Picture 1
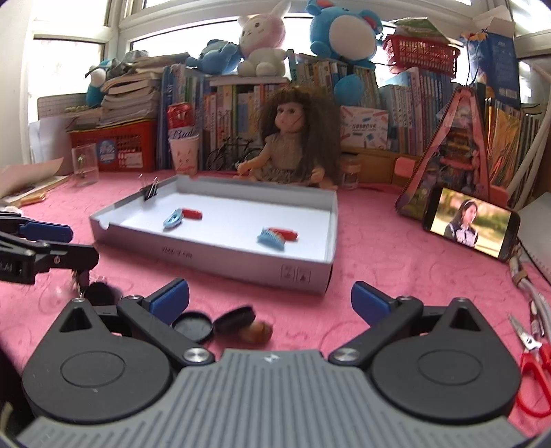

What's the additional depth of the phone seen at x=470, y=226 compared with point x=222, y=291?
8.4 cm

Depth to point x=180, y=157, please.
58.6 cm

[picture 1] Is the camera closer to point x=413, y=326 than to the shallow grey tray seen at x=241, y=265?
yep

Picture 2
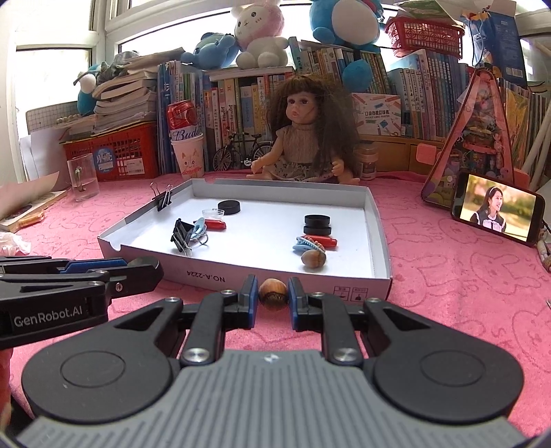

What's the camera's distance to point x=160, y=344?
6.2 cm

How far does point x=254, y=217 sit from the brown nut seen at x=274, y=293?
24.6 cm

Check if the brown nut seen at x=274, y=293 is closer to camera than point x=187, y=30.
yep

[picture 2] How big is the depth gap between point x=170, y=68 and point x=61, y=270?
39.0 cm

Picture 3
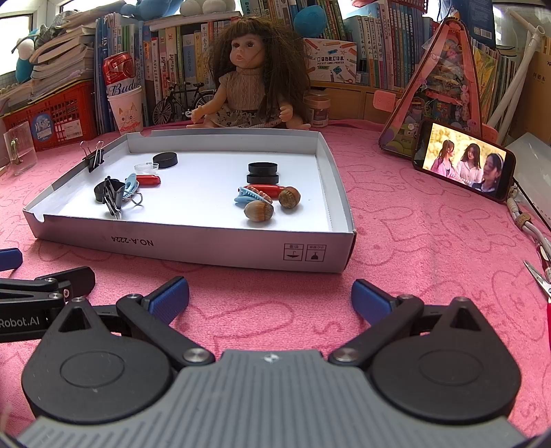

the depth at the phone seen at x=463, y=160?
28.9 cm

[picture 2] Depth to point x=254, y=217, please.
36.2 cm

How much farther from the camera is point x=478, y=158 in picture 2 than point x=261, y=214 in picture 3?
10.3 cm

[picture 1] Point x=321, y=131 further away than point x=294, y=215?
yep

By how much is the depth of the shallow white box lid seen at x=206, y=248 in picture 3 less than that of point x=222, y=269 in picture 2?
4.5 cm

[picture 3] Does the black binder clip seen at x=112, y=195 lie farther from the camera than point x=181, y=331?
yep

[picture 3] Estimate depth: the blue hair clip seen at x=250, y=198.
23.0 cm

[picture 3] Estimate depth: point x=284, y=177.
28.7 cm

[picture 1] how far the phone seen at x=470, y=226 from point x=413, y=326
34.8 cm

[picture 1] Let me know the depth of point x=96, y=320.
6.3 cm

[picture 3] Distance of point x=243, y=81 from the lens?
41.4 cm

